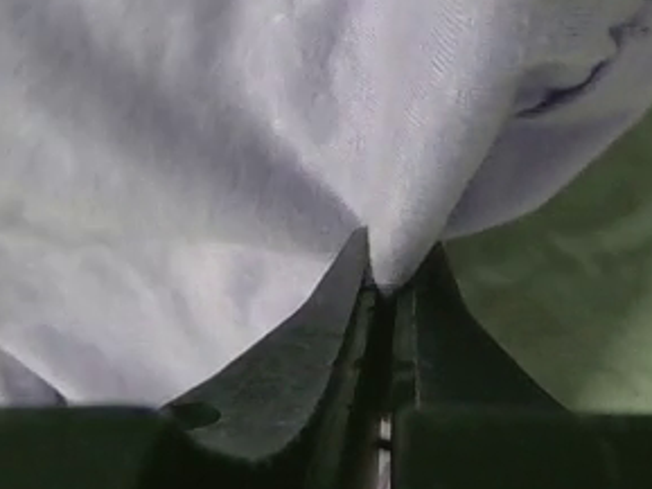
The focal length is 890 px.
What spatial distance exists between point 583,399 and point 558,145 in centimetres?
8.6

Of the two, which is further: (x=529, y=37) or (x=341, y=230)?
(x=341, y=230)

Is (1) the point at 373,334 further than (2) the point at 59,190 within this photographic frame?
No

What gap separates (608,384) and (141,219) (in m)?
0.113

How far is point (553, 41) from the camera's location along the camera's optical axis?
0.120m

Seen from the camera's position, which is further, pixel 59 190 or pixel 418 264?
pixel 59 190

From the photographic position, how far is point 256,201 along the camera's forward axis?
165 millimetres

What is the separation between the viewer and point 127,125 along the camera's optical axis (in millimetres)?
170

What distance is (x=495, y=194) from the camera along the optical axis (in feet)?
0.493

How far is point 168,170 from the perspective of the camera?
0.556 ft

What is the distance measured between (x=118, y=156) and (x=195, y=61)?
0.080ft

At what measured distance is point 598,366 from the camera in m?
0.208

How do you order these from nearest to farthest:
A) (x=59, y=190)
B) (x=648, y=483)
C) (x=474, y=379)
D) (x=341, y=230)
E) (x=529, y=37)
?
(x=648, y=483)
(x=474, y=379)
(x=529, y=37)
(x=341, y=230)
(x=59, y=190)

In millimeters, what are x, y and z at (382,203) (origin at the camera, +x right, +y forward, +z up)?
(9, 135, 6)

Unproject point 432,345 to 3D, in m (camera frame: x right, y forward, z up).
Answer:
(0.011, 0.094, -0.010)

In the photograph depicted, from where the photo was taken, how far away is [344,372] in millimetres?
89

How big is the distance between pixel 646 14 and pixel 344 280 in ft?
0.222

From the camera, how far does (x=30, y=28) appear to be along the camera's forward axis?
172 mm

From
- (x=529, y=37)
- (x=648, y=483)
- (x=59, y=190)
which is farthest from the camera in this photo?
(x=59, y=190)

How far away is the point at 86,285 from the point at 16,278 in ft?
0.071

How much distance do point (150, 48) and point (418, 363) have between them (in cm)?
9.8

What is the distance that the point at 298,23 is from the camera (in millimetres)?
149

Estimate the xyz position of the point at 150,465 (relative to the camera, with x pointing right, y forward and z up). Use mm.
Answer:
(-7, 36, -8)
